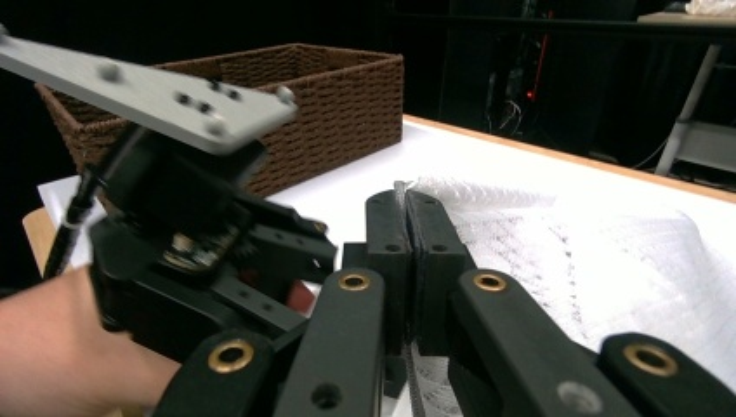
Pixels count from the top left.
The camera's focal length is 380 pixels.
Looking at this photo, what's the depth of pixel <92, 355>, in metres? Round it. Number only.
0.15

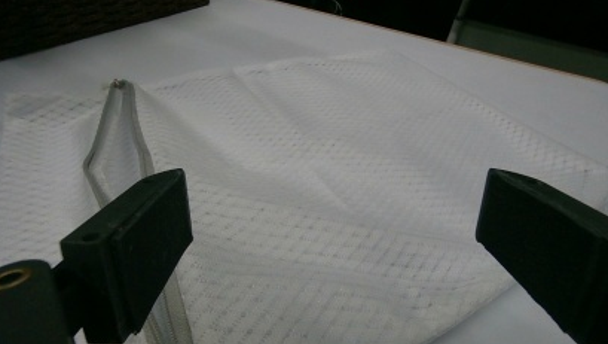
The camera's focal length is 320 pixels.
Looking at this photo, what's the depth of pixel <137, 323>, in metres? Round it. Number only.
0.07

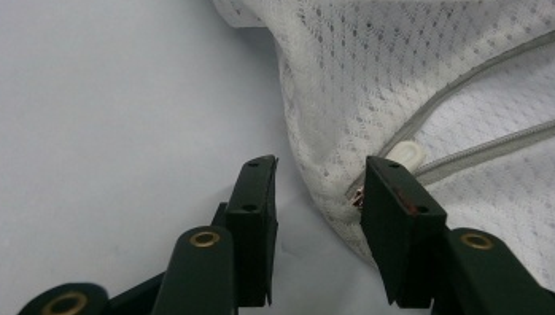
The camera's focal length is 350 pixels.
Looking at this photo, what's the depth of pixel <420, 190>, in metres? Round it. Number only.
0.08

